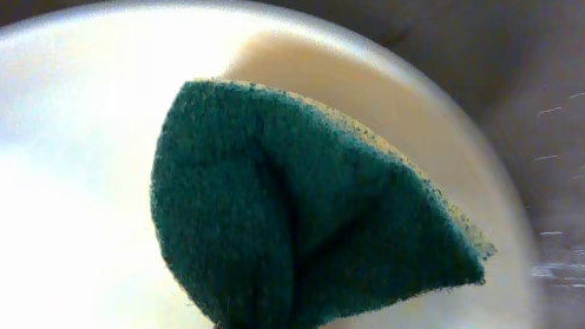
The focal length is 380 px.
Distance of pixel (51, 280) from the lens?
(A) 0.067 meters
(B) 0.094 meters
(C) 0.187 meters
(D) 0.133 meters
(B)
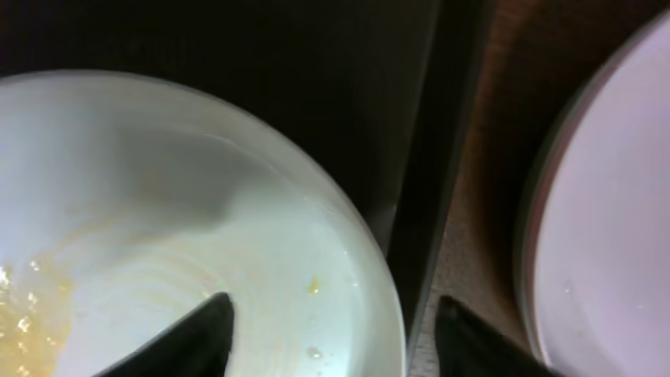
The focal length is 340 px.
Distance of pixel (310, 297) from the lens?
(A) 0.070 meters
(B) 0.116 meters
(B)
